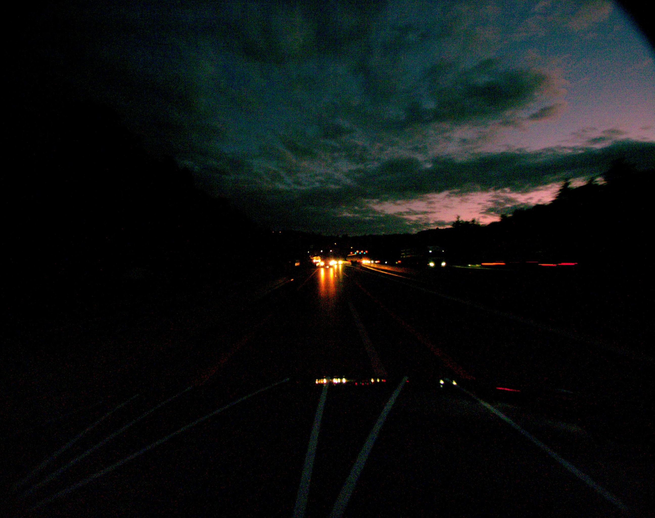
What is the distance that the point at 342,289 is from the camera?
40.4 ft

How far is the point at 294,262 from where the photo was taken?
62.8 m

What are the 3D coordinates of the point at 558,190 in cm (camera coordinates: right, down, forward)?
(3785, -1165, 3783)

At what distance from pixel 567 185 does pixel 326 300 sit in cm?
5001

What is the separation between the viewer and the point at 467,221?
7800 cm

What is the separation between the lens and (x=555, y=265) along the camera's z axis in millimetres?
26445

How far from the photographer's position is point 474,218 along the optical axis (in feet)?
241

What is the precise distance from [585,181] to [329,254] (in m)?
44.5

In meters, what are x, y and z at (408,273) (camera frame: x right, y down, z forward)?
(5.74, 0.82, 16.54)

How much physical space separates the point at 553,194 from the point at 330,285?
4684cm

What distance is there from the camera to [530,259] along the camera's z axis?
2982 centimetres

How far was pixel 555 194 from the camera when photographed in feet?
126

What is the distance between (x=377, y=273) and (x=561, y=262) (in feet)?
68.8

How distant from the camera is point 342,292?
37.7 ft

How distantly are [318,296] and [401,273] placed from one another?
9.87 m

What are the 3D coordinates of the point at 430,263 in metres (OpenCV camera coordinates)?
(17.53, 0.26, 39.49)

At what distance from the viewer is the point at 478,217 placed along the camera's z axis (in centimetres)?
6974

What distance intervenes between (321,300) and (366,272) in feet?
57.6
